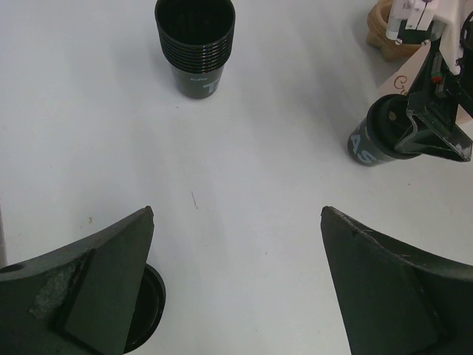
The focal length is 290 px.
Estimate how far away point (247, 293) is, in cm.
38.4
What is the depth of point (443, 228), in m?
0.44
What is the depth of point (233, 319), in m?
0.38
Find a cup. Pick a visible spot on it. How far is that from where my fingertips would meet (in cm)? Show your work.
Where the fingertips would meet: at (235, 214), depth ≈ 14.9 cm
Cup: at (196, 29), depth ≈ 36.6 cm
Forward = object depth - fingertip depth = 36.6 - 14.9 = 21.7 cm
Right of the fingertips ≈ -5.3 cm
Down from the fingertips ≈ -21.0 cm
Total distance = √(forward² + right² + down²) = √(21.7² + (-5.3)² + (-21.0)²) = 30.7 cm
